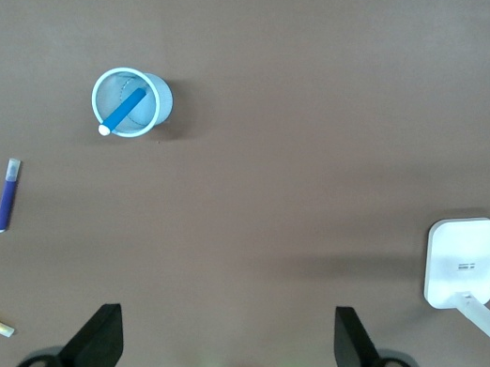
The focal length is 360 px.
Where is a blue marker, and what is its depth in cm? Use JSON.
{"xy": [3, 218], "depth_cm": 60.6}
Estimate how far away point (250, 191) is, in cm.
61.0
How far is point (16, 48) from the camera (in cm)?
54.8
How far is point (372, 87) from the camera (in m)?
0.57
